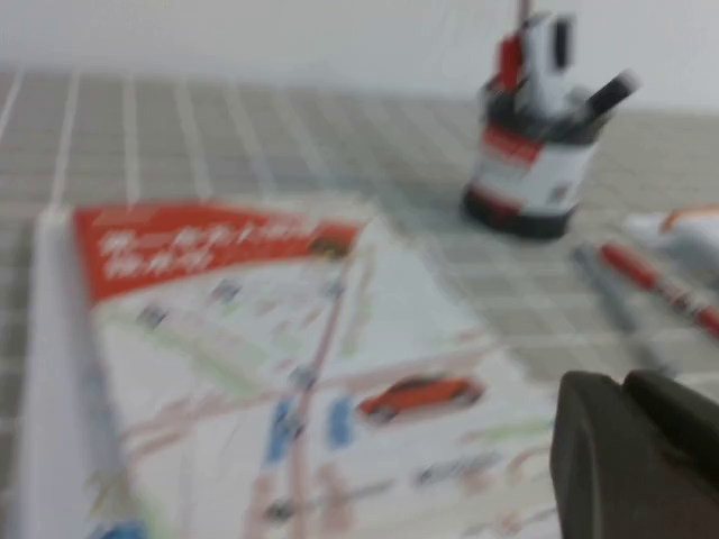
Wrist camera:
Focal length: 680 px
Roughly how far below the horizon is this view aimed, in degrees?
31
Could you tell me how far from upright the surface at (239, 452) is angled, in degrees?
88
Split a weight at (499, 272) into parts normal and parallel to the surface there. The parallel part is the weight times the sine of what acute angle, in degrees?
0
